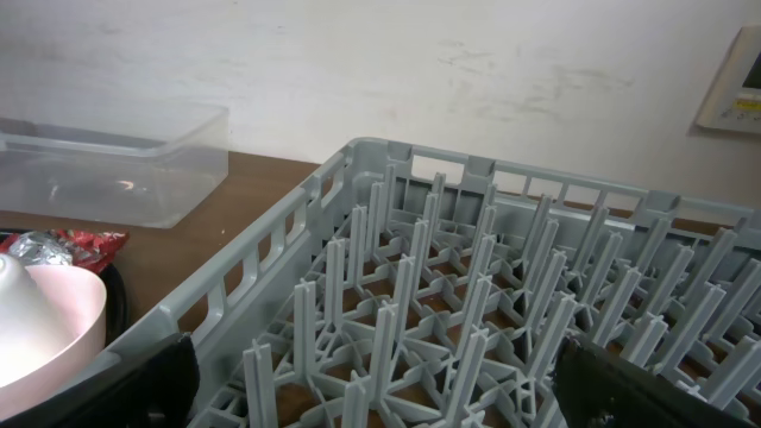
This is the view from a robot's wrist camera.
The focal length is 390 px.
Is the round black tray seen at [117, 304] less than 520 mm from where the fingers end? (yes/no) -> yes
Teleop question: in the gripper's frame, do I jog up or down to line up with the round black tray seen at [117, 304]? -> down
